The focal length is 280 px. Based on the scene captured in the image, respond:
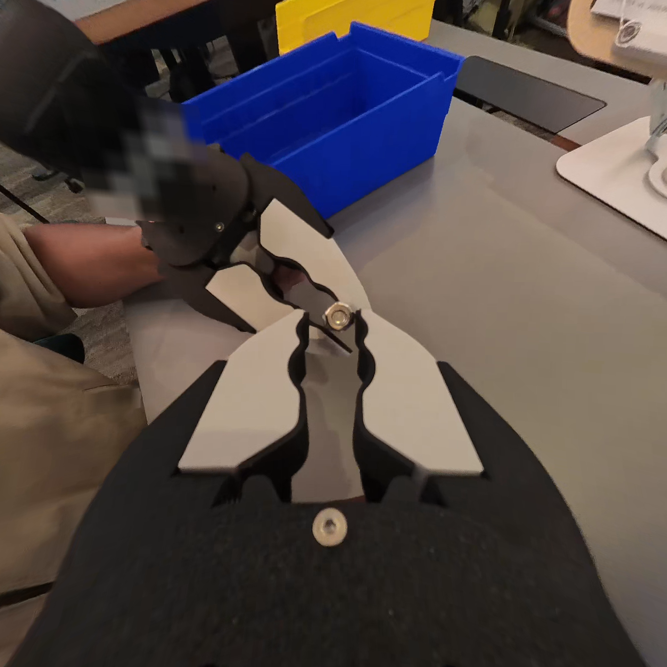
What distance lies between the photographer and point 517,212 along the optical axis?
32.0 cm

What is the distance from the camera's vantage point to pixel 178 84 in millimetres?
1404

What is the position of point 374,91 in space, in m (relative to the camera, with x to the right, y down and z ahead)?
(0.061, -0.364, 0.420)

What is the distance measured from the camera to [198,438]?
69mm

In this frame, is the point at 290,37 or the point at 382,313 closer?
the point at 382,313

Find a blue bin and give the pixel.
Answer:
(343, 119)

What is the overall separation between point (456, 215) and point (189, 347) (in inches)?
13.51

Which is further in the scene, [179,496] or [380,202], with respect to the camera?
[380,202]

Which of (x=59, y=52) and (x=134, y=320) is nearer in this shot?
(x=59, y=52)

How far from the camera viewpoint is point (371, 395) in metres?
0.081

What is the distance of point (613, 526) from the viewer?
0.610 feet

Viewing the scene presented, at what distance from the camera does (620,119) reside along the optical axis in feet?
1.192

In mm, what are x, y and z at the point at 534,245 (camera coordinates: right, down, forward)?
(213, -94, 297)

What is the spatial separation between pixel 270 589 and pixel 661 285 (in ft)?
1.260

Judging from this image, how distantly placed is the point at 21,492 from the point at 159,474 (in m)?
0.276

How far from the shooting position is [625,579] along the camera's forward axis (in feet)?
0.571

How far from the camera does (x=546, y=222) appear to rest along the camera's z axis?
0.308 meters

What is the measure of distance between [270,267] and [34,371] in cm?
26.8
